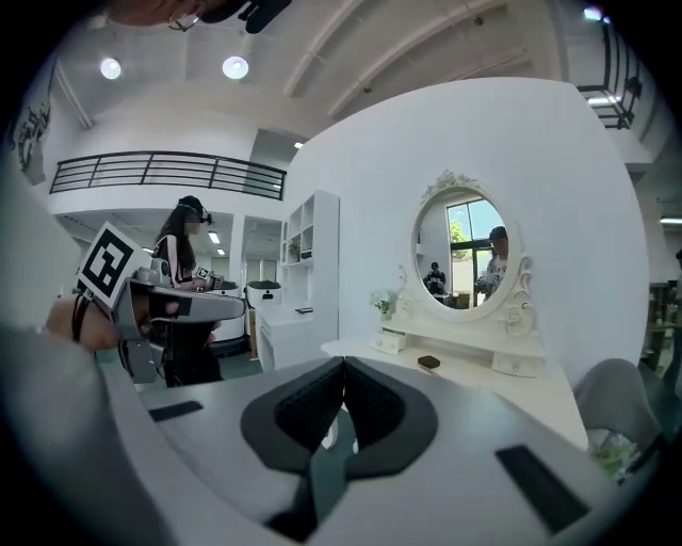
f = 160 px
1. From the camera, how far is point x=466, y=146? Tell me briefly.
Approximately 550 millimeters.
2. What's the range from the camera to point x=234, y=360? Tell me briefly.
Maybe 1763 millimeters.
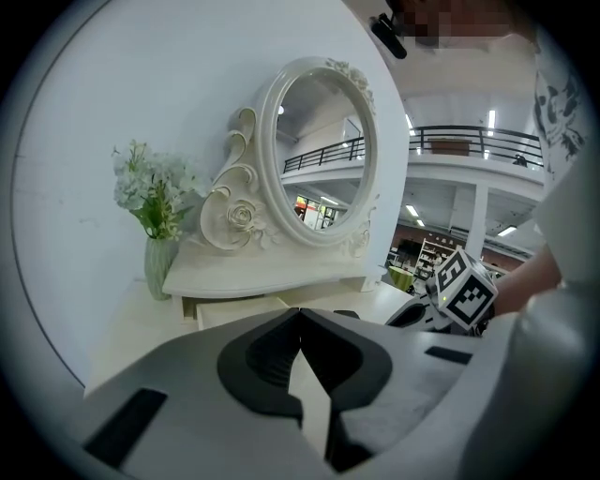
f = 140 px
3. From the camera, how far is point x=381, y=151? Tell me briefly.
Approximately 521 millimeters.
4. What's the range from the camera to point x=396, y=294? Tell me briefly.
Maybe 538 millimeters.
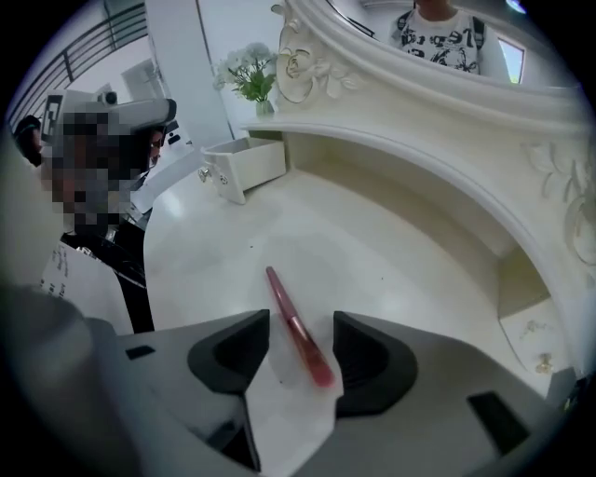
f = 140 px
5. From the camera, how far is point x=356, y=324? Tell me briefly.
Approximately 78 millimeters.
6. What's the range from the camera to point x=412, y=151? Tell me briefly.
Maybe 86 millimeters.
